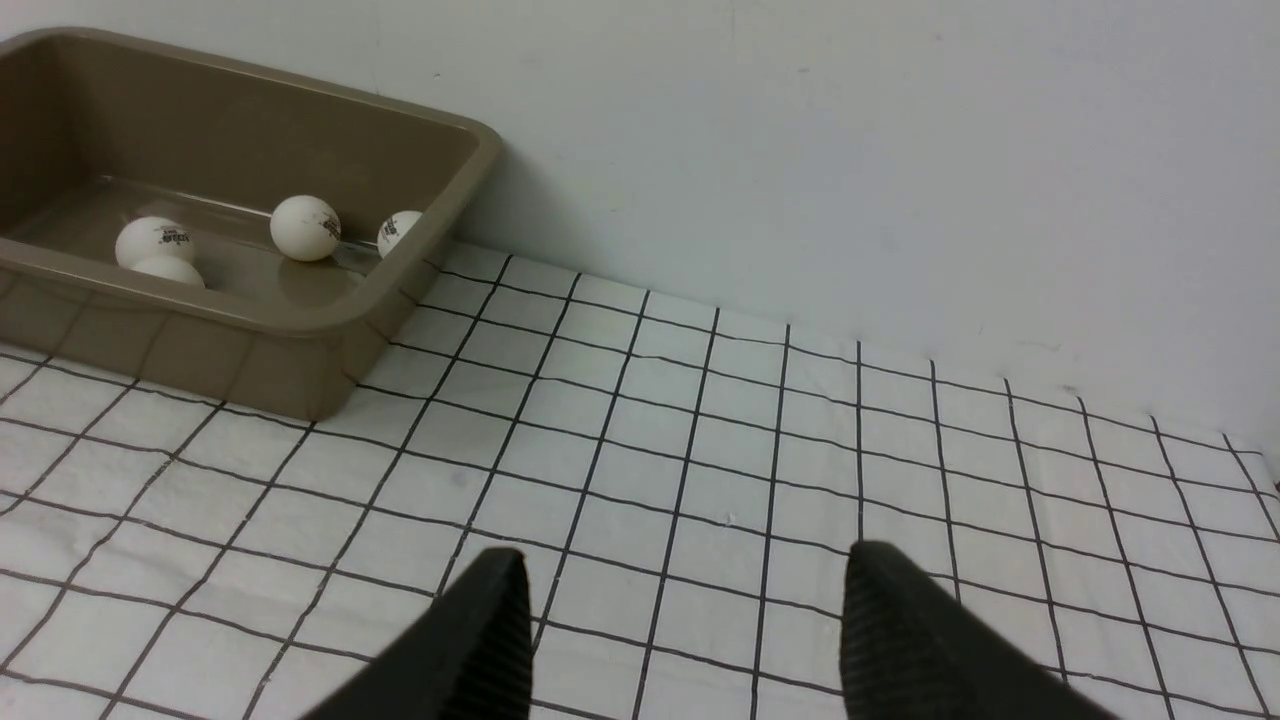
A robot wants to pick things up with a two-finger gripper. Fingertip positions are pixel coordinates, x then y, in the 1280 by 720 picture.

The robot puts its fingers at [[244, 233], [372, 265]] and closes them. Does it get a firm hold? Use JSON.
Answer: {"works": true}

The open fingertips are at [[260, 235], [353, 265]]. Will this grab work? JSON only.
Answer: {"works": true}

